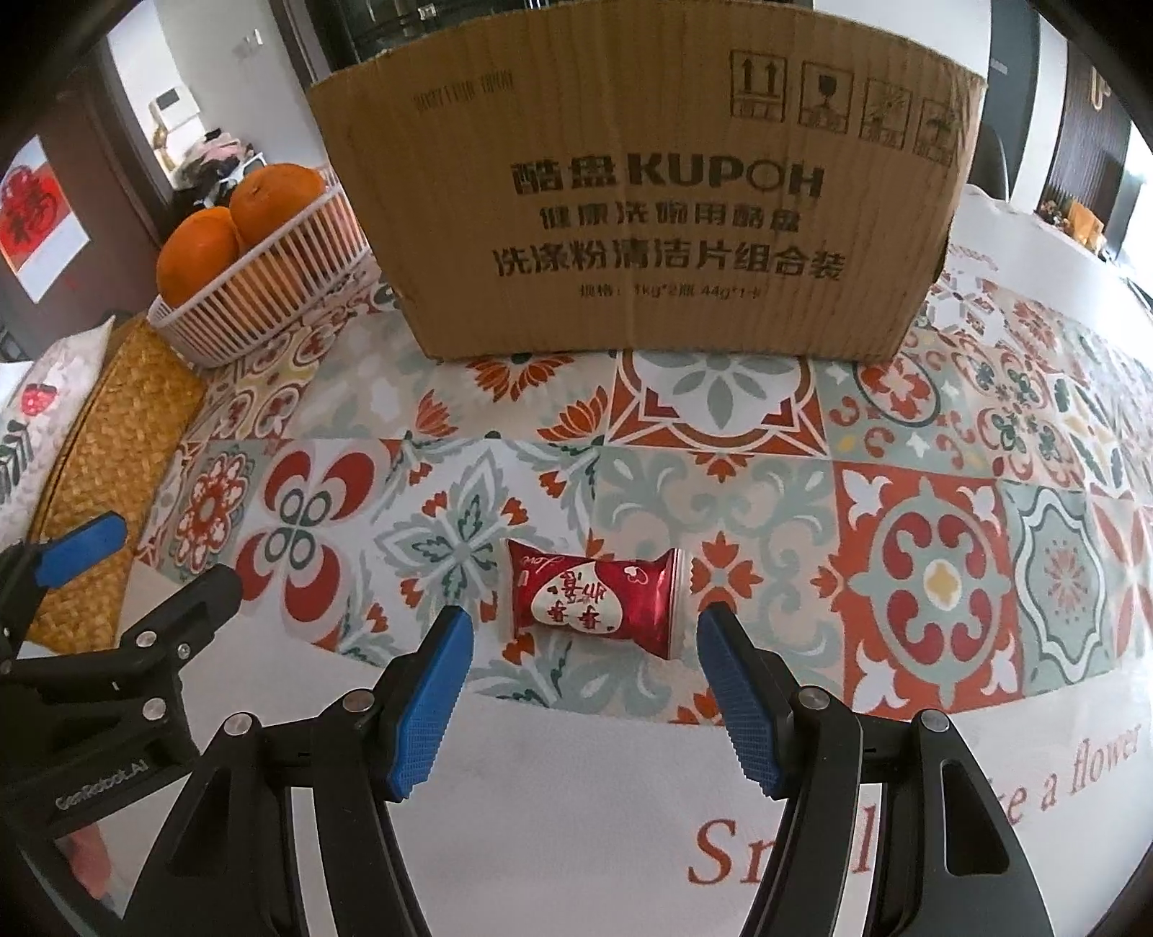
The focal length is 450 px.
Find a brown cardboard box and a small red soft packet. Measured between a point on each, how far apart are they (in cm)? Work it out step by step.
Brown cardboard box: at (594, 174), depth ≈ 11.5 cm
Small red soft packet: at (622, 600), depth ≈ 12.6 cm
Gap across the image ≈ 13.3 cm
Depth gap = 12.6 - 11.5 = 1.1 cm
Distance = sqrt(gap across the image^2 + depth gap^2) = sqrt(13.3^2 + 1.1^2) = 13.3 cm
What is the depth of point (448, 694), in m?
0.095
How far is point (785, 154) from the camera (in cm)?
9.6
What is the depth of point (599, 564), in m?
0.133
